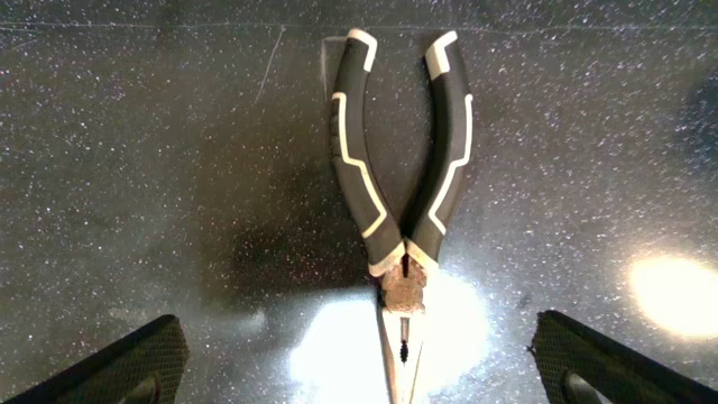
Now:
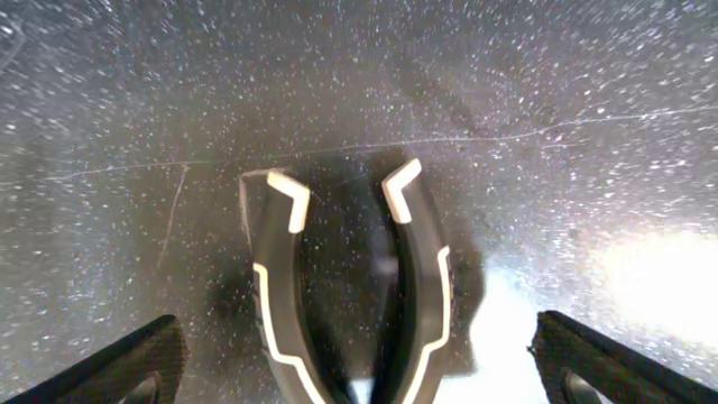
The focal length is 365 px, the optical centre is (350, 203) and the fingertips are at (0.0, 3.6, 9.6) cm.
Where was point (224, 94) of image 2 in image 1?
out of view
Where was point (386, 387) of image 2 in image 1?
[417, 206]
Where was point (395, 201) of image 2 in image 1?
[438, 56]
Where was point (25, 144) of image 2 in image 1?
out of view
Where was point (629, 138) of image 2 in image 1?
[604, 43]
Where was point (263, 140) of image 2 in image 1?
[341, 15]
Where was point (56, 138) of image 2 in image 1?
out of view
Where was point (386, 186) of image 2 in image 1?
[433, 45]
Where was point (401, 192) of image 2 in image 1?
[443, 49]
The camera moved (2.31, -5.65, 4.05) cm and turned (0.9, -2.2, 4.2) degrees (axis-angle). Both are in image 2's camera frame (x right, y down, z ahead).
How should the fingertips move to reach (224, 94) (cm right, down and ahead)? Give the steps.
In image 1: out of view, so can't triangulate
Depth ≈ 11.1 cm
Right of the camera = (x − centre x) × depth ÷ focal length = (224 − 350) × 11.1 ÷ 365 = -3.8 cm
Down from the camera = (y − centre y) × depth ÷ focal length = (94 − 203) × 11.1 ÷ 365 = -3.3 cm
From the fingertips = (right, down, depth) − fingertips = (-3.8, -3.3, 11.1) − (0.0, 3.6, 9.6) = (-3.8, -6.9, 1.5) cm
Between the fingers? no
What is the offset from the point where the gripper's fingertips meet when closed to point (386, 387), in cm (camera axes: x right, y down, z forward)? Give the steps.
In image 1: (417, 206)
Lens distortion: small
Without the rotation = (417, 206) rotated by (-0.9, 2.2, -4.2) degrees = (432, 206)
Parallax in y = 206 − 387 = -181 px
Pixels from centre = 206 − 203 = 3 px
Depth = (focal length × move down − pixels from centre × move ahead) ÷ parallax = (365 × (-5.65) − 3 × 4.05) ÷ (-181) = (-2062.25 − 12.15) ÷ (-181) = -2074.4 ÷ (-181) = 11.5 cm
Right of the camera = (x − centre x) × depth ÷ focal length = (386 − 350) × 11.5 ÷ 365 = 1.1 cm
Down from the camera = (y − centre y) × depth ÷ focal length = (387 − 203) × 11.5 ÷ 365 = 5.8 cm
From the fingertips = (right, down, depth) − fingertips = (1.1, 5.8, 11.5) − (0.0, 3.6, 9.6) = (1.1, 2.2, 1.9) cm
Between the fingers? no
